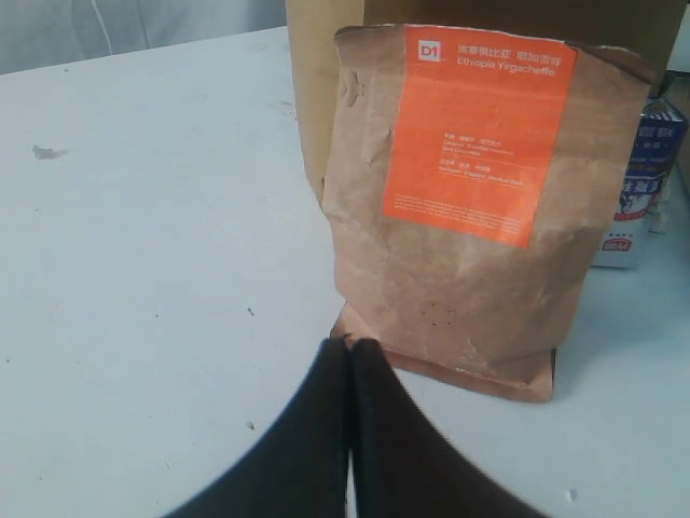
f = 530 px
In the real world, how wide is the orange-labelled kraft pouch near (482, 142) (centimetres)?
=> 12 cm
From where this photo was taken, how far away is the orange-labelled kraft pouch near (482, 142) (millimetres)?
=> 215 mm
